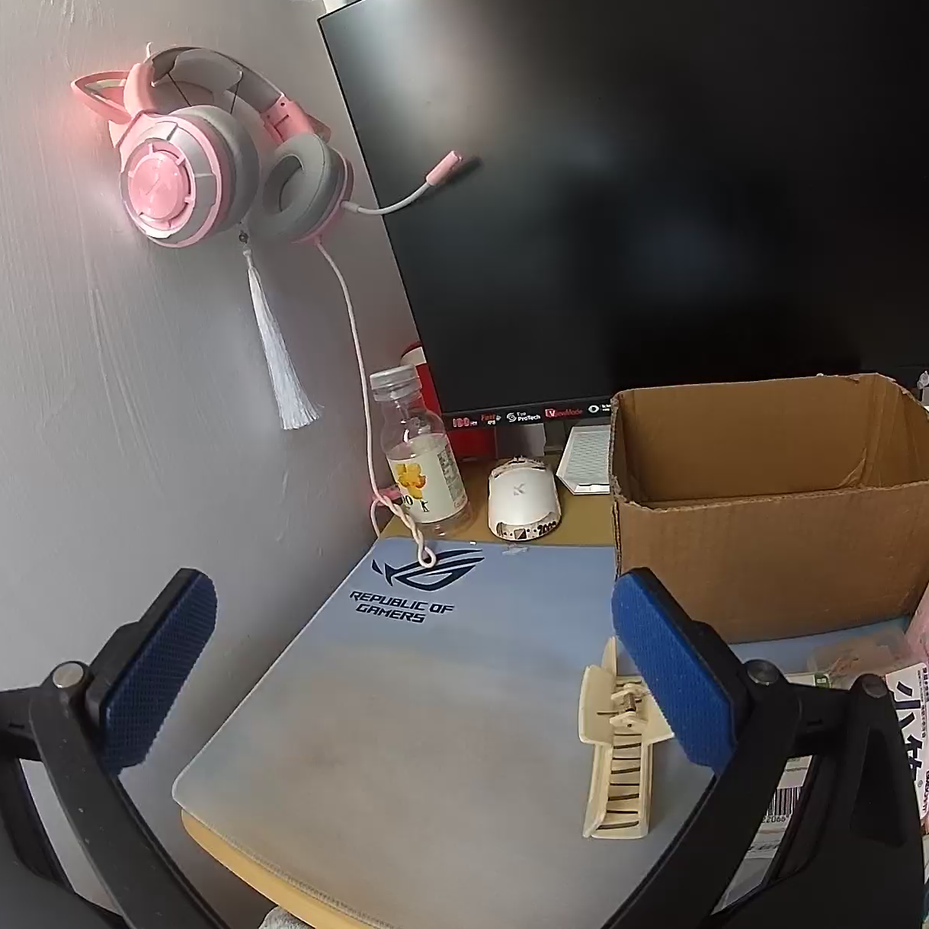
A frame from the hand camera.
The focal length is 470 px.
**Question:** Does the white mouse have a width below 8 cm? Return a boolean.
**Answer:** True

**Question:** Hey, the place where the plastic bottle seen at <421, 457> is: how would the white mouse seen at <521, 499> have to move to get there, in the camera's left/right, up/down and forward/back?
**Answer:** Left: 8.3 cm, up: 3.5 cm and forward: 0.4 cm

